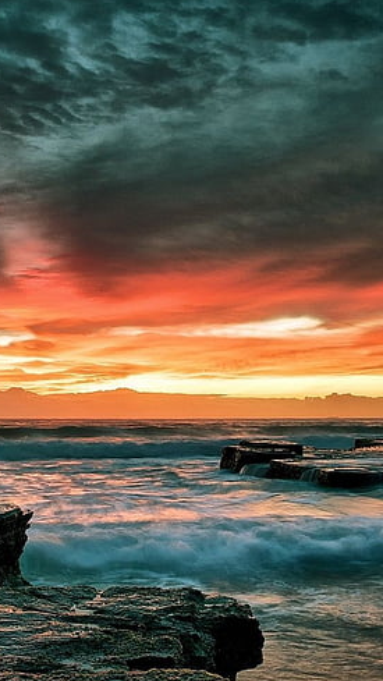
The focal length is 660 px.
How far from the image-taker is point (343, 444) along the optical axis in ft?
149

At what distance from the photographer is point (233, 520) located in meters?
11.0

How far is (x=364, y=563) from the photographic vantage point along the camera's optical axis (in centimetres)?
872

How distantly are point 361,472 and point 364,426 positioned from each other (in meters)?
59.2

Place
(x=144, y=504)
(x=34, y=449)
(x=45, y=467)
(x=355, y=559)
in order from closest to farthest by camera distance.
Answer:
(x=355, y=559), (x=144, y=504), (x=45, y=467), (x=34, y=449)

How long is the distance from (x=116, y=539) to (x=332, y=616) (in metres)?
4.47

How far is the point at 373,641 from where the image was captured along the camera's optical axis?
5.29 m

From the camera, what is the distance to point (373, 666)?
4744 millimetres

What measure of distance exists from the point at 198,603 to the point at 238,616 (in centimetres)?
26

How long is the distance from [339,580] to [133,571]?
2.59 m

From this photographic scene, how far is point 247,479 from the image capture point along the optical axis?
17812mm

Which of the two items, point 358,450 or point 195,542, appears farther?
point 358,450

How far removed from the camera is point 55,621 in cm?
311

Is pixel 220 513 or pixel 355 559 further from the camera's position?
pixel 220 513

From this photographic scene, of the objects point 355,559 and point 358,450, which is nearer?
point 355,559

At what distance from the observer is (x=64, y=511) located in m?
12.6

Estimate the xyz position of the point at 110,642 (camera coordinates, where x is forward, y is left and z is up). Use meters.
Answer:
(2.87, 0.35, -1.30)

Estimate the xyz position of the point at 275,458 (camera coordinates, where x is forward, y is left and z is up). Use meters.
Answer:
(18.83, -2.37, -3.38)

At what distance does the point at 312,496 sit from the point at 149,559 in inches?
204

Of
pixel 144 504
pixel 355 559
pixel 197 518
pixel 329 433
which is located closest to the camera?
pixel 355 559

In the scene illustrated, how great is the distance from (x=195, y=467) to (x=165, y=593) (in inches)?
814

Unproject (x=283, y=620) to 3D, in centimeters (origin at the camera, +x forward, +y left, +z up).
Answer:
(596, -82, -249)

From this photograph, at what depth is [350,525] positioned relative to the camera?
10269mm
